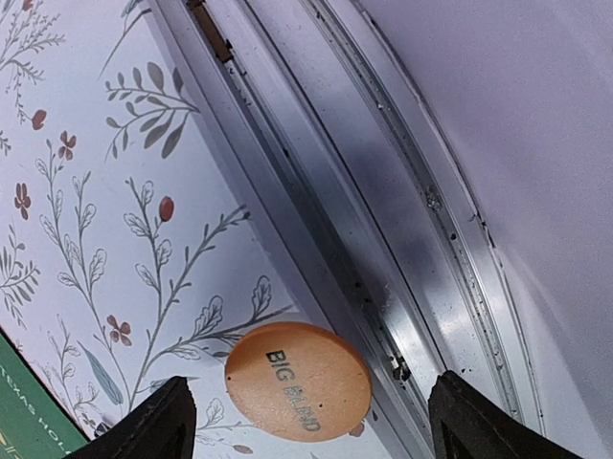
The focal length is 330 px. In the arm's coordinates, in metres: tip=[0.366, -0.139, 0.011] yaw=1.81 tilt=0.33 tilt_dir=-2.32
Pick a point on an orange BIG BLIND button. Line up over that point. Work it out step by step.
Orange BIG BLIND button: pixel (297, 380)
Where the gripper would land: (312, 394)
Offset right in the picture ≈ -0.004 m
Offset up in the picture ≈ 0.009 m
Picture right, in the arm's axes = (cos(yaw), sin(yaw)) = (cos(1.81), sin(1.81)) = (-0.237, 0.972)
Picture up, in the arm's axes = (-sin(yaw), cos(yaw)) = (-0.972, -0.237)
Move = offset right × picture right + offset up × picture up = -0.004 × (-0.237, 0.972) + 0.009 × (-0.972, -0.237) = (-0.008, -0.006) m
Target = tip + move = (0.366, -0.139) + (-0.008, -0.006) = (0.358, -0.145) m
Distance to move = √((-0.008)² + (-0.006)²) = 0.010 m
Lined up already (within 0.02 m)? 0.010 < 0.02, so yes
